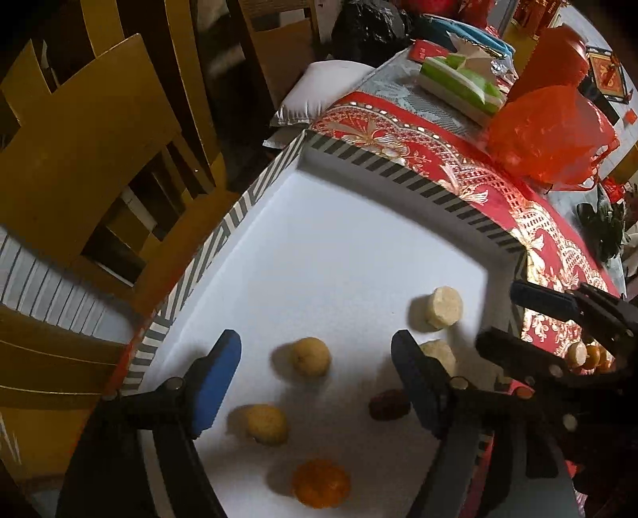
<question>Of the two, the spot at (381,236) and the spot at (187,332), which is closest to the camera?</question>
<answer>the spot at (187,332)</answer>
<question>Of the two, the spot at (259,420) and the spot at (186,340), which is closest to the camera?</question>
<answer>the spot at (259,420)</answer>
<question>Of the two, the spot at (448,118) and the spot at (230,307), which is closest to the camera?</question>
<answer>the spot at (230,307)</answer>
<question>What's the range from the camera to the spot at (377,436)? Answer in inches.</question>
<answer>~5 inches</answer>
